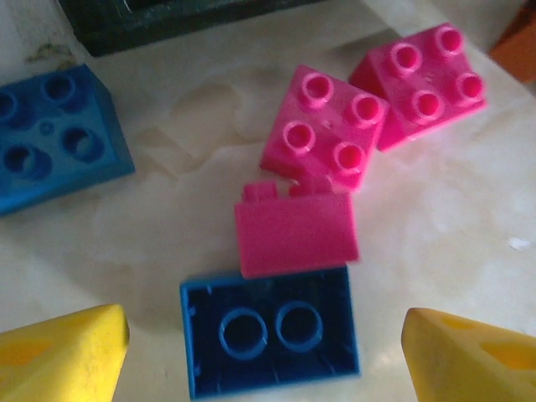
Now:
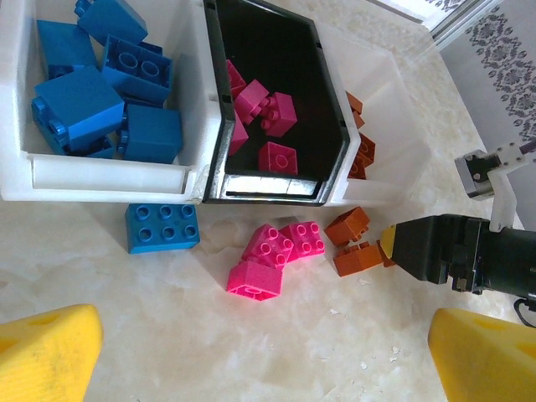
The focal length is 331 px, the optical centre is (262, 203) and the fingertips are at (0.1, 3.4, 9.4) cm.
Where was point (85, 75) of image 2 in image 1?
out of view
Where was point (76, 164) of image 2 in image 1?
out of view
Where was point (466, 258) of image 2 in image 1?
out of view
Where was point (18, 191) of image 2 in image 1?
out of view
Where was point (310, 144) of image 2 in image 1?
out of view
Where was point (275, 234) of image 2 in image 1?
[326, 88]
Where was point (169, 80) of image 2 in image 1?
out of view
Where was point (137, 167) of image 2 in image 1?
out of view
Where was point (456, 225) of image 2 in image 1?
out of view
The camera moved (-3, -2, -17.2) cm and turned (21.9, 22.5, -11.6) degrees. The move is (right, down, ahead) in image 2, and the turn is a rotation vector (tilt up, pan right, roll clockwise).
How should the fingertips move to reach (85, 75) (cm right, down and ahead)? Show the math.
Match in image 1: out of view, so can't triangulate
Depth ≈ 20.5 cm
Right of the camera ≈ -11.1 cm
Down from the camera ≈ -8.0 cm
Offset = (right, down, depth) - fingertips = (-11.1, -8.0, 20.5) - (0.1, 3.4, 9.4) = (-11.2, -11.4, 11.1) cm
Between the fingers? no
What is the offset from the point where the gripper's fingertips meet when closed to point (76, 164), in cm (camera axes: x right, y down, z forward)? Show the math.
Match in image 1: out of view, so can't triangulate
Depth ≈ 19.6 cm
Right of the camera = (x - centre x) * depth / focal length = (76 - 262) * 19.6 / 331 = -11.0 cm
Down from the camera = (y - centre y) * depth / focal length = (164 - 203) * 19.6 / 331 = -2.3 cm
Offset = (right, down, depth) - fingertips = (-11.0, -2.3, 19.6) - (0.1, 3.4, 9.4) = (-11.1, -5.7, 10.2) cm
Between the fingers? no
